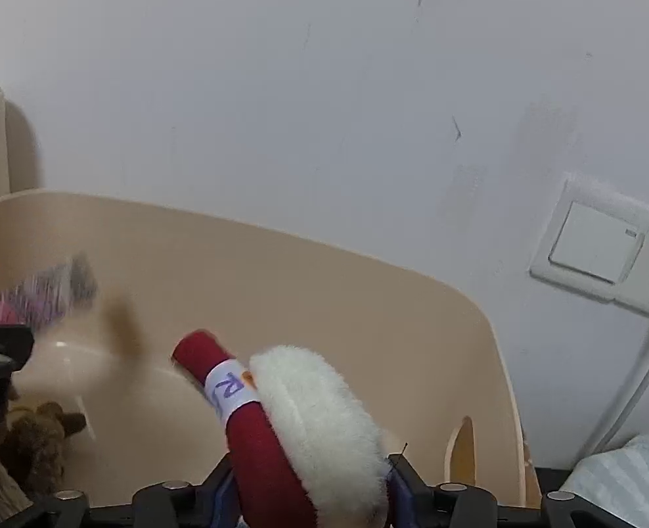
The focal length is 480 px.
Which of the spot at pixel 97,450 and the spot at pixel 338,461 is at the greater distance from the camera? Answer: The spot at pixel 97,450 is further.
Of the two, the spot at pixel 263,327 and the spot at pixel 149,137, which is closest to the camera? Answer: The spot at pixel 263,327 is the nearer one.
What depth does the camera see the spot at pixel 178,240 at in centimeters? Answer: That's 28 cm.
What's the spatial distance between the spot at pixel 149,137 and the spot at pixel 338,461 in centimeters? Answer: approx 30 cm
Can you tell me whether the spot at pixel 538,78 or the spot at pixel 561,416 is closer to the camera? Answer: Looks like the spot at pixel 538,78.
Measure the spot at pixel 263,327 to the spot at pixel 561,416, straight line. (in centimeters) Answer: Close to 33 cm.
